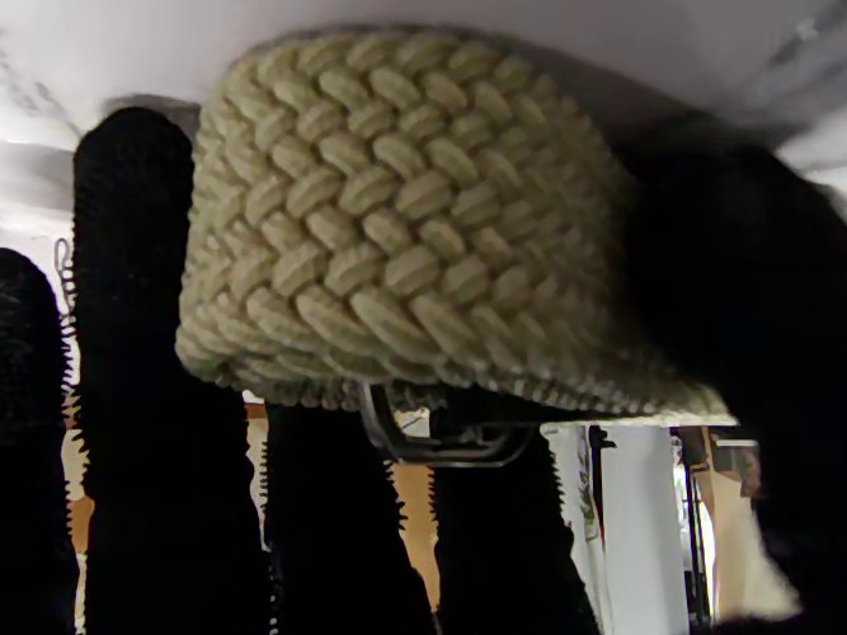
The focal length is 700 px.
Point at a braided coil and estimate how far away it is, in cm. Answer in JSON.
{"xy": [414, 187], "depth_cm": 6.4}
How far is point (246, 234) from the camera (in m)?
0.067
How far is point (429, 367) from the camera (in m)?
0.064
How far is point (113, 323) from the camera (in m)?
0.080
